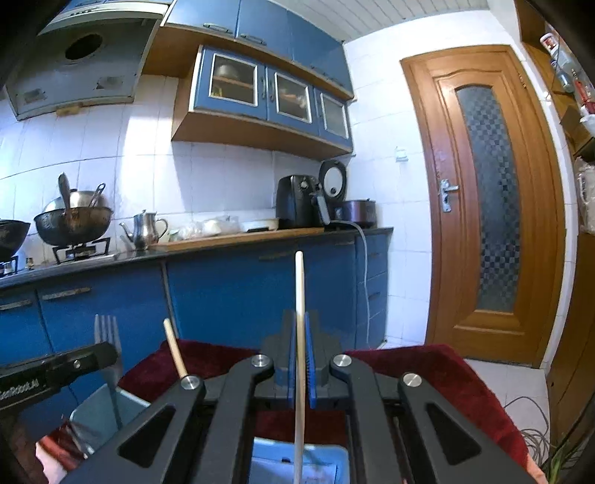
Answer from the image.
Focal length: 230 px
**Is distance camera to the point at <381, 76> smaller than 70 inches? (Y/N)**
Y

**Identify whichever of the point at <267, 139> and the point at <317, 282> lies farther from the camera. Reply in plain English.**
Measured from the camera, the farther of the point at <267, 139> and the point at <317, 282> is the point at <267, 139>.

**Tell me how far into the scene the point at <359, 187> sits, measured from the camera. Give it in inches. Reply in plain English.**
Measured from the camera, the point at <359, 187> is 56.5 inches away.

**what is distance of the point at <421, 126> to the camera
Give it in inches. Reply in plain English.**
The image puts the point at <421, 126> at a depth of 40.5 inches.

